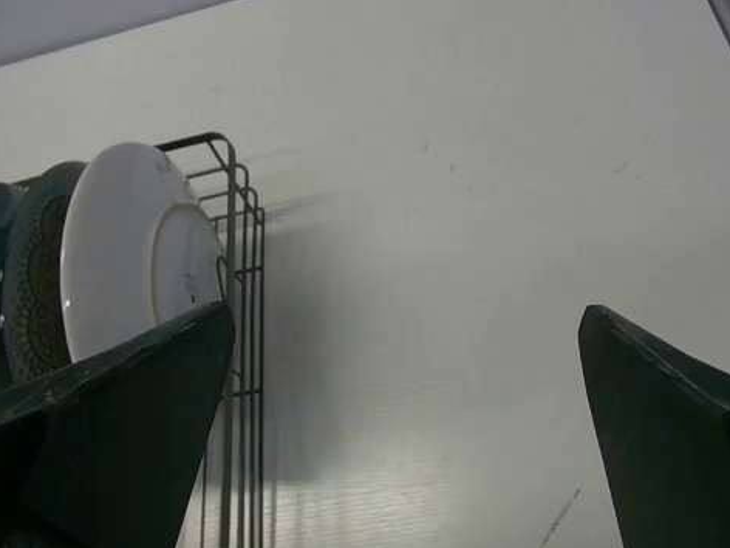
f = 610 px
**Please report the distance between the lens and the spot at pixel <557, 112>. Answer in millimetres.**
532 mm

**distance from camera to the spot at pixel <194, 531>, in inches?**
19.0 in

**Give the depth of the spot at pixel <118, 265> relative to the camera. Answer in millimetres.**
364 mm

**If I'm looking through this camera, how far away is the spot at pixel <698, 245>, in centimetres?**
44.3 cm

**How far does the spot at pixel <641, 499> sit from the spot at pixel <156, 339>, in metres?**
0.093 m

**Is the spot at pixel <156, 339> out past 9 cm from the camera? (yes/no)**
yes

